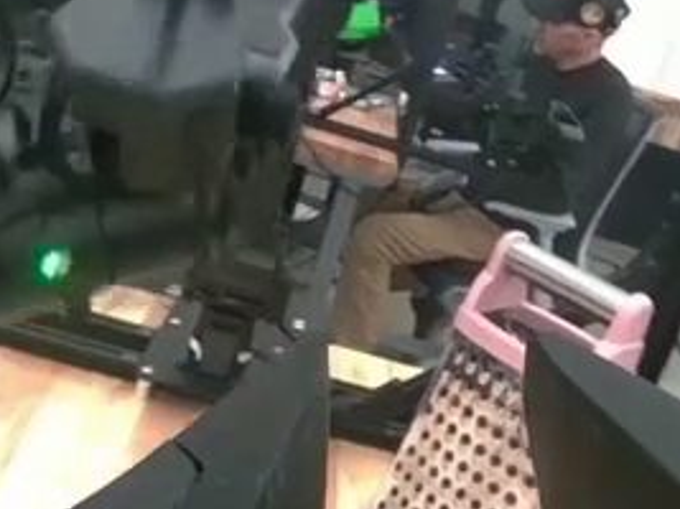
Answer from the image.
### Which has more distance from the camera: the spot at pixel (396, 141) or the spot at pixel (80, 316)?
the spot at pixel (396, 141)

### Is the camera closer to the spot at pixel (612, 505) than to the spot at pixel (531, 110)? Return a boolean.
true

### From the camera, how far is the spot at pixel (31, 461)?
62.2cm

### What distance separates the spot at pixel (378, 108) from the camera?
233.8cm

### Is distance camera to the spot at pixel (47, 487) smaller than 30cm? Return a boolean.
false

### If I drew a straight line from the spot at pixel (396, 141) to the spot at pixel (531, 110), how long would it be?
35.9cm

